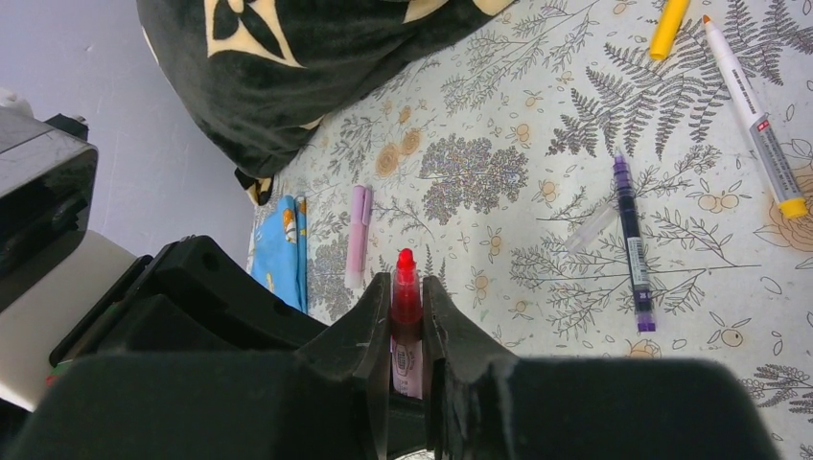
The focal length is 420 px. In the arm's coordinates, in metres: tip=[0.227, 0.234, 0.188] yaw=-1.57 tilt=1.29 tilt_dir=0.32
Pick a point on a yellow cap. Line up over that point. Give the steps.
Yellow cap: at (668, 23)
Spot straight below the gripper: (619, 312)
Gap right in the image ≈ 0.060 m
Gap up in the image ≈ 0.180 m
Image right, in the arm's axes = (cos(yaw), sin(yaw)) = (cos(-1.57), sin(-1.57)) = (0.001, -1.000)
Image up, in the arm's axes = (-sin(yaw), cos(yaw)) = (1.000, 0.001)
Move = gap right × image right + gap up × image up = 0.060 × (0.001, -1.000) + 0.180 × (1.000, 0.001) = (0.180, -0.060) m
Goal = tip + move = (0.227, 0.234) + (0.180, -0.060) = (0.407, 0.174) m
Distance to move = √(0.180² + (-0.060)²) = 0.190 m
Lined up already (within 0.02 m)? 0.190 ≥ 0.02, so no
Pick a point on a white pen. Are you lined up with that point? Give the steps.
White pen: at (752, 115)
Spot straight below the gripper: (619, 312)
Gap right in the image ≈ 0.088 m
Gap up in the image ≈ 0.100 m
Image right, in the arm's axes = (cos(yaw), sin(yaw)) = (cos(-1.57), sin(-1.57)) = (0.001, -1.000)
Image up, in the arm's axes = (-sin(yaw), cos(yaw)) = (1.000, 0.001)
Move = gap right × image right + gap up × image up = 0.088 × (0.001, -1.000) + 0.100 × (1.000, 0.001) = (0.100, -0.088) m
Goal = tip + move = (0.227, 0.234) + (0.100, -0.088) = (0.327, 0.146) m
Distance to move = √(0.100² + (-0.088)²) = 0.133 m
Lined up (within 0.02 m)? 0.133 ≥ 0.02, so no
